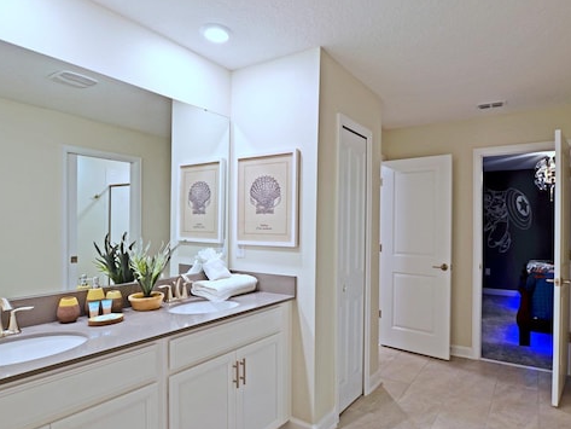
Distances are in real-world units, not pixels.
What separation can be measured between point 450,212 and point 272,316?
2265mm

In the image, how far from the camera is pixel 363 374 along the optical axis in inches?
109

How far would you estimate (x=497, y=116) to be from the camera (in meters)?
3.37

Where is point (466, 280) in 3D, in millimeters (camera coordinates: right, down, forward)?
(1860, 681, 3480)

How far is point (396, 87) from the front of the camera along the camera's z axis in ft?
9.14

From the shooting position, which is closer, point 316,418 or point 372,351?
point 316,418

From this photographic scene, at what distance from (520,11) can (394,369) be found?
291 centimetres

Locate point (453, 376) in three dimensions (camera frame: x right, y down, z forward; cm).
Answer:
(151, 145, 303)

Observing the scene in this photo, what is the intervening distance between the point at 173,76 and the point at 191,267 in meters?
1.21

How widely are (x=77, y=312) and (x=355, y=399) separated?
6.60 ft

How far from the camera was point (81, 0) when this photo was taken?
1.85 metres

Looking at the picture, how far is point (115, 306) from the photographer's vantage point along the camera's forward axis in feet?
6.30

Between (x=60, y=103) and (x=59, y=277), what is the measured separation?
0.85 meters

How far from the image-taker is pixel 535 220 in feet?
19.5

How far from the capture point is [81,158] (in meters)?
1.90

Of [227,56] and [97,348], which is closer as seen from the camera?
[97,348]

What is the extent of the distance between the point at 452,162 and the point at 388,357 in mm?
2096

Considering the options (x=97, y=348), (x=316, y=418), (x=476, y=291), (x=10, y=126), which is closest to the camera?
(x=97, y=348)

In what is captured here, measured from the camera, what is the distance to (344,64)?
8.00 feet

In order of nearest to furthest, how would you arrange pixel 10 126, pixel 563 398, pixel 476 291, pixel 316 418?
pixel 10 126 < pixel 316 418 < pixel 563 398 < pixel 476 291

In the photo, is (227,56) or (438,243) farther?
(438,243)

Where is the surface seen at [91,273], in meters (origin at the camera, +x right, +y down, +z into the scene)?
(-1.01, 0.31, 1.93)

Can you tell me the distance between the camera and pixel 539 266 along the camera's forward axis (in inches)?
157
